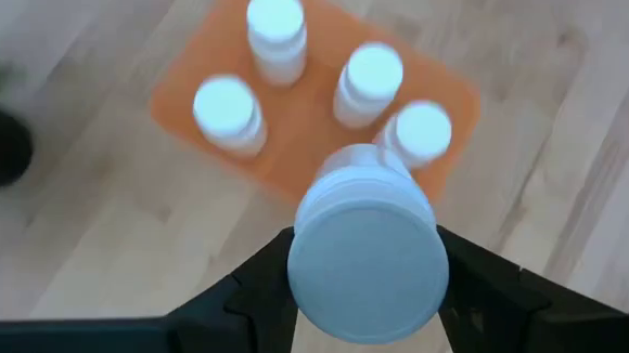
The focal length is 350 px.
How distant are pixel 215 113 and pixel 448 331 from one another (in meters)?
0.17

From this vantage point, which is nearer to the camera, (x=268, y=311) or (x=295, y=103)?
(x=268, y=311)

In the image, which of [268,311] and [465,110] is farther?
[465,110]

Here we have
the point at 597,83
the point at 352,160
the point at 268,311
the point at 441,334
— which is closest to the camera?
the point at 268,311

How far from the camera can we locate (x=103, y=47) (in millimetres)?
293

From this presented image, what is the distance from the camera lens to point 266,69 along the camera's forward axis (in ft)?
0.87

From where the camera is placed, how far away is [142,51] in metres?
0.29

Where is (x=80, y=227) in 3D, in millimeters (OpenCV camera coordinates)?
(-179, 39, 273)

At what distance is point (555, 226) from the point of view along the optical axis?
28.5 centimetres

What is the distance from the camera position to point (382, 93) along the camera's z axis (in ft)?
0.74

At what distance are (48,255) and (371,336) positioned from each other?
0.29 metres

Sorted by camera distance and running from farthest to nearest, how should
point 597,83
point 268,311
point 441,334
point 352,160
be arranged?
1. point 597,83
2. point 441,334
3. point 352,160
4. point 268,311

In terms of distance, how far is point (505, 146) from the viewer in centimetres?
29.3

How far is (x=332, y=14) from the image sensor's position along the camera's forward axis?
0.30 meters

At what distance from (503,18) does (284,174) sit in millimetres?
242

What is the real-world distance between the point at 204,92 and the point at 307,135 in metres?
0.10

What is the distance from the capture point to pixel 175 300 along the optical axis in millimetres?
268

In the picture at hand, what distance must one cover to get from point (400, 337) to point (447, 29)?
0.976 feet

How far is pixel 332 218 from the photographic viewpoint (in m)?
0.08

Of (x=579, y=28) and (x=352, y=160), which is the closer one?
(x=352, y=160)

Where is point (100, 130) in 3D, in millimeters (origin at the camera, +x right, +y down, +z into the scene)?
(-170, -37, 284)

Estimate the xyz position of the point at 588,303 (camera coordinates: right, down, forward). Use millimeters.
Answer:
(48, 22, 59)

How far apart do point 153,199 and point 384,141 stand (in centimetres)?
18.3
